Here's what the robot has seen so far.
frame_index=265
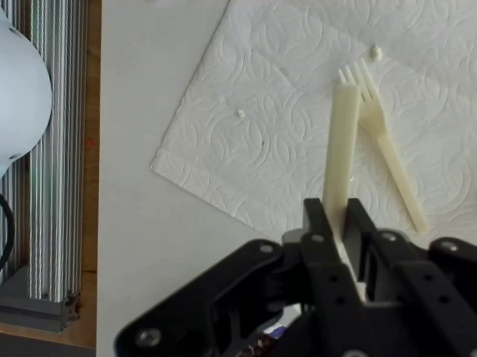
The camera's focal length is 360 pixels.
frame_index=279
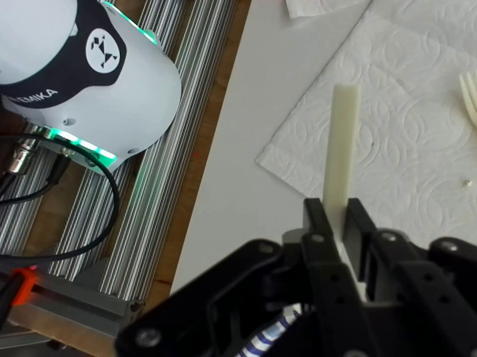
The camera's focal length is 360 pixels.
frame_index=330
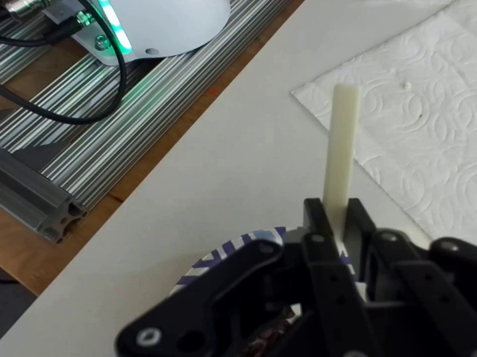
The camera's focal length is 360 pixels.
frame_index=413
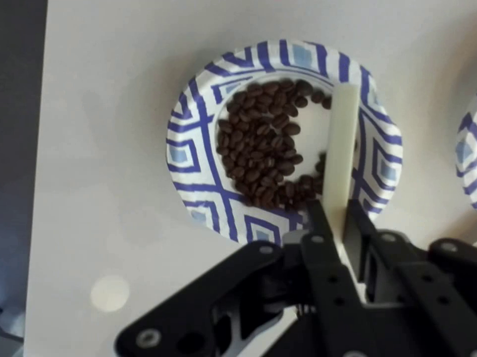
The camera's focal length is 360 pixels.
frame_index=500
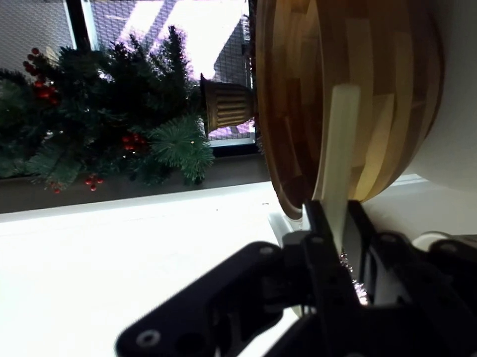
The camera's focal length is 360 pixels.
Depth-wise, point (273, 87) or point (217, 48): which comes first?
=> Point (273, 87)
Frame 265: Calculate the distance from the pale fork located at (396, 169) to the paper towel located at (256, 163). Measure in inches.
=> Approximately 4.5 in
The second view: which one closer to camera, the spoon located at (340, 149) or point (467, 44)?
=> The spoon located at (340, 149)
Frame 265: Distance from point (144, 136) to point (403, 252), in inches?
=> Approximately 10.6 in
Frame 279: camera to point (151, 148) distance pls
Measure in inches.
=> Approximately 16.8 in
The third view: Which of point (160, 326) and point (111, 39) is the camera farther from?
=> Point (111, 39)
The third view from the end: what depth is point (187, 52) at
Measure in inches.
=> Approximately 15.0 in
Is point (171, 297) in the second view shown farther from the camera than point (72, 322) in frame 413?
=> No
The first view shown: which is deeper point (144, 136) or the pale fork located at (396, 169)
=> Point (144, 136)
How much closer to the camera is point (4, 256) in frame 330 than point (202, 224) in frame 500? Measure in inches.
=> 23.6 in
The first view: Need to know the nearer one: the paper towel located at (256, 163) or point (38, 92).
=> The paper towel located at (256, 163)
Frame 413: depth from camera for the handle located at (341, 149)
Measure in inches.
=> Approximately 5.8 in
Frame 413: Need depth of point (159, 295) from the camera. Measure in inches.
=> Approximately 14.4 in
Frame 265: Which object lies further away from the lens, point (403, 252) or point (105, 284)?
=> Point (105, 284)
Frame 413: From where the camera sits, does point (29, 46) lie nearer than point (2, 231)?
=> Yes
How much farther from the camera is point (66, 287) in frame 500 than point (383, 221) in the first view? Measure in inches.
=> 19.2 in
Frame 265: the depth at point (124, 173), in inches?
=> Approximately 13.6 in
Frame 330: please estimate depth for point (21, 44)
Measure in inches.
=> Approximately 13.5 in
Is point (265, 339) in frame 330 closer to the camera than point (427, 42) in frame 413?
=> Yes
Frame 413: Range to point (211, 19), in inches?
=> Approximately 8.8 in
